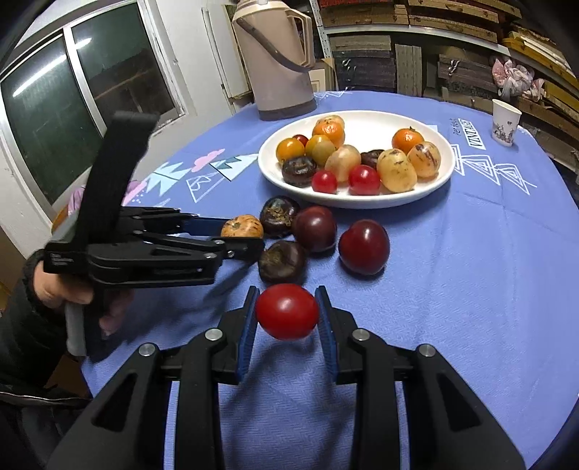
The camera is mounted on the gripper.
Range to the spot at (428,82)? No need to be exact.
Approximately 1.09 metres.
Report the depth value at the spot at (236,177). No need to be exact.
I'd say 0.33 metres.
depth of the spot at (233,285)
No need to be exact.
Around 0.19 metres.
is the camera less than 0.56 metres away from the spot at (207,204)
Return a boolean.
true
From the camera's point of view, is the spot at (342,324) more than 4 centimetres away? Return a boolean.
true
